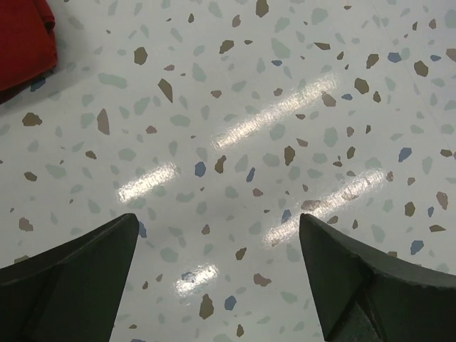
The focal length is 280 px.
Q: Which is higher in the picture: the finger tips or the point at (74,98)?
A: the point at (74,98)
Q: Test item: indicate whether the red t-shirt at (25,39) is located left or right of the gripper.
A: left
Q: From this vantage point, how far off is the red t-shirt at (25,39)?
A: 9.1 inches
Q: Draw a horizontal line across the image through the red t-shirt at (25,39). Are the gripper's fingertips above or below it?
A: below
